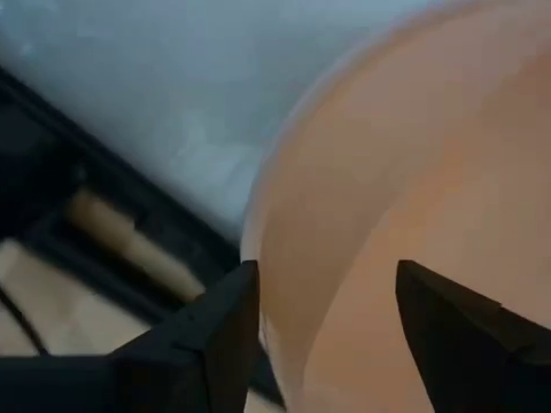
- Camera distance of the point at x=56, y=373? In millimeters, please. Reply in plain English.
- Looking through the camera, the point at x=56, y=373 is about 36 mm away.
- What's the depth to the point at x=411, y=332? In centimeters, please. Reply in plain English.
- The camera sees the point at x=411, y=332 at a depth of 9.0 cm.
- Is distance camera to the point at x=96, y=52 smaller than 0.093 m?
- no
